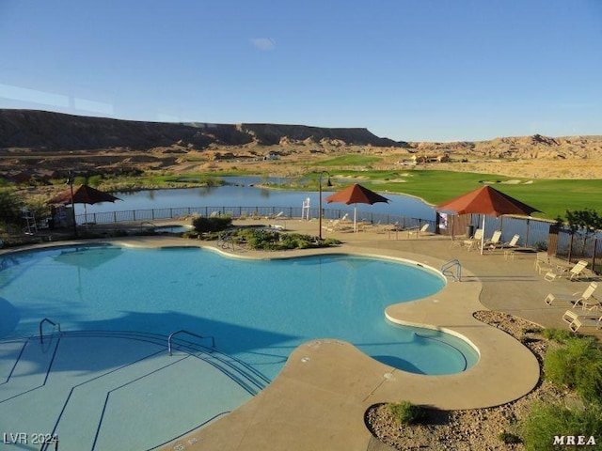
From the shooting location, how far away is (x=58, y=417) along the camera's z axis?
6793mm

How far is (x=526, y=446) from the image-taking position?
5.06 meters

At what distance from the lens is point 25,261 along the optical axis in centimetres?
1645

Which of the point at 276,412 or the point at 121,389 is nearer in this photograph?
the point at 276,412

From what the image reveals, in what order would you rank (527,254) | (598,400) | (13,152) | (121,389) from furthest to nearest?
(13,152) > (527,254) > (121,389) > (598,400)

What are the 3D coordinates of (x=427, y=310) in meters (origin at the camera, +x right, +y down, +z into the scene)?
(3.30, 2.22, 10.38)

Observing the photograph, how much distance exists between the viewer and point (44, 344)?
9539 mm

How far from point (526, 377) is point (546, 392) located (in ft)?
1.49

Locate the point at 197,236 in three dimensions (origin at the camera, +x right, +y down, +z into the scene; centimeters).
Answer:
(-522, 54, 1997)

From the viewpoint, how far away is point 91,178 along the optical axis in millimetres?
47688

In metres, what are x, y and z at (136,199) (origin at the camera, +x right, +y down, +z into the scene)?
(-15.58, -2.45, 37.72)

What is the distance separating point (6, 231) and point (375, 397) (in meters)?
20.9

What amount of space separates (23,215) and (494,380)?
2267cm

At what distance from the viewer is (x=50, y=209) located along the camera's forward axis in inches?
899

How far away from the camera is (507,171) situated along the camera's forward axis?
166 ft

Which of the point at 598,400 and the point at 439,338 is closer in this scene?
the point at 598,400

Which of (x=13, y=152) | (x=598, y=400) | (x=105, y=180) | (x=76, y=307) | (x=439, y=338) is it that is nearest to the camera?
(x=598, y=400)

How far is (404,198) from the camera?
34469 mm

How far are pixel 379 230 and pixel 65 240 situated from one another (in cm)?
1572

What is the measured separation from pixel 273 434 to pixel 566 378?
5092mm

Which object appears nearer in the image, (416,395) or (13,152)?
(416,395)

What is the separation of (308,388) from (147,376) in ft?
11.4

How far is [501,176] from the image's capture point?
47.4 meters
